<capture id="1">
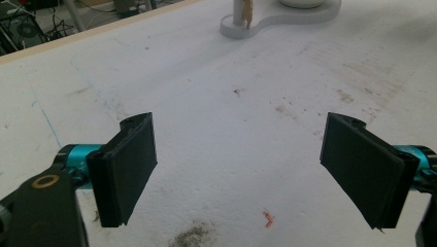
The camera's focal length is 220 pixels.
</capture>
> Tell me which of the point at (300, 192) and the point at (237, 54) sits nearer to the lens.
the point at (300, 192)
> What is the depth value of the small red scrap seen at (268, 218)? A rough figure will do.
15 cm
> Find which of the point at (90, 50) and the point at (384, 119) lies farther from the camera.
the point at (90, 50)
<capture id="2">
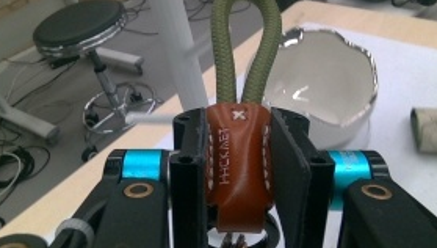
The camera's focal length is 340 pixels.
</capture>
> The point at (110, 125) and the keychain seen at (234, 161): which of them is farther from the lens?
the point at (110, 125)
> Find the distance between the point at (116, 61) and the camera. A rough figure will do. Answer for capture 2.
176 cm
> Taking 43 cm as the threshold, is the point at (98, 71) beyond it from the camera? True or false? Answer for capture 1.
false
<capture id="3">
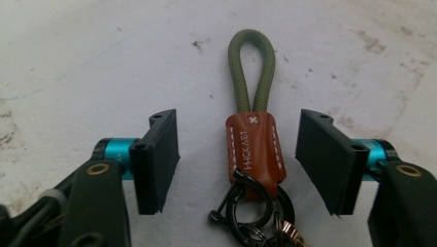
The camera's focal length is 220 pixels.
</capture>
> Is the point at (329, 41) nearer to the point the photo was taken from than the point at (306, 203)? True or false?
false
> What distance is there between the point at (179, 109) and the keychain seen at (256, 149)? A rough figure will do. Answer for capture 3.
5 cm
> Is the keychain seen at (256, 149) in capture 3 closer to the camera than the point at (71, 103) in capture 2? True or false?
true
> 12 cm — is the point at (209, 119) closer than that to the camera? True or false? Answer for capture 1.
false
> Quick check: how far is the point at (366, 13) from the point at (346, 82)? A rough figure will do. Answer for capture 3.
8 cm
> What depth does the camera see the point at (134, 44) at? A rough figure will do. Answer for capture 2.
203 cm
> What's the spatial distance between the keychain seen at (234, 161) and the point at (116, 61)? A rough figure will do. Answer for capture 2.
178 cm
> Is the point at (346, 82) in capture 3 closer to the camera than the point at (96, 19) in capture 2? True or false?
true
